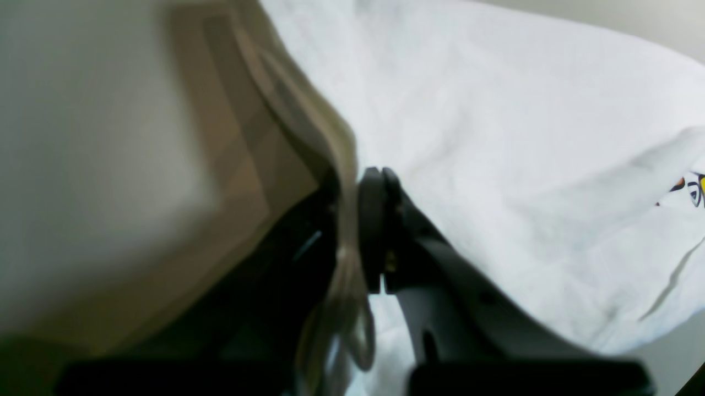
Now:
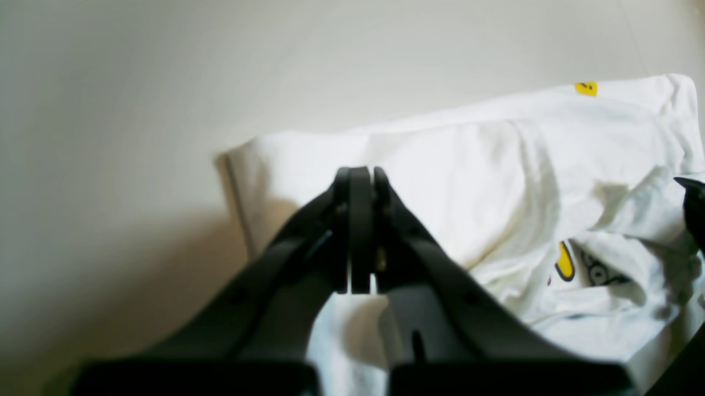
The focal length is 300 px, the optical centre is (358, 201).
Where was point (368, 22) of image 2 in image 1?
out of view
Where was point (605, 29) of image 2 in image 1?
out of view
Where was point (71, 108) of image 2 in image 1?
out of view
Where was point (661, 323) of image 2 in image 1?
out of view
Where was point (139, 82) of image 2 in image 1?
out of view
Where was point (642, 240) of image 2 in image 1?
out of view
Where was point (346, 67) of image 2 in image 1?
out of view
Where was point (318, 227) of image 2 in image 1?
on the gripper
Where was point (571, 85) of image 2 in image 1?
out of view
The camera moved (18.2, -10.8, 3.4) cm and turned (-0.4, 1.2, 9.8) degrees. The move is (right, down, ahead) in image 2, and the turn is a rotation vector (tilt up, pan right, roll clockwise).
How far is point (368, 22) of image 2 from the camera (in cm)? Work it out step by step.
In image 1: out of view, so can't triangulate
Depth ~ 20.0 cm
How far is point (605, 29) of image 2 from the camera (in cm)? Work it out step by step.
In image 1: out of view, so can't triangulate
Depth ~ 30.0 cm
